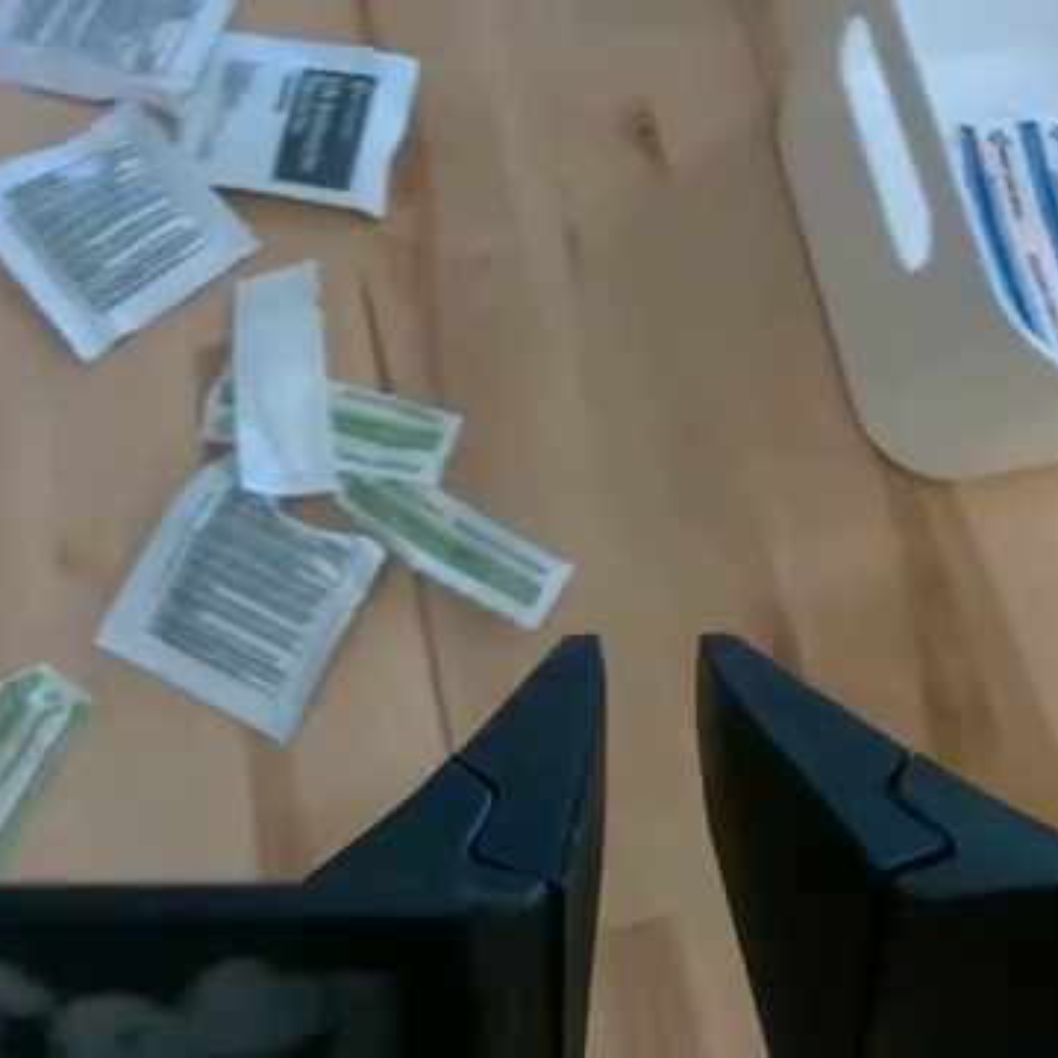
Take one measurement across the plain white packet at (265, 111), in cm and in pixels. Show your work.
Real span ≈ 5.7 cm
Opposite edges: (188, 97), (402, 137)
Span in pixels = √((402 − 188)² + (137 − 97)²) = 218 px
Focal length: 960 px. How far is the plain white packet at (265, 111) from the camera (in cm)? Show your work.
Distance from the camera = focal length × real span ÷ span in pixels = 960 × 5.7 ÷ 218 = 25.1 cm
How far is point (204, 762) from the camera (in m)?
0.213
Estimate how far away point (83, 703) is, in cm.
21.4
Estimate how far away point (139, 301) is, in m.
0.237
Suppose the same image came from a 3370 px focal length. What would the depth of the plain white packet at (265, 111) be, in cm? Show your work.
Distance from the camera = focal length × real span ÷ span in pixels = 3370 × 5.7 ÷ 218 = 88.1 cm
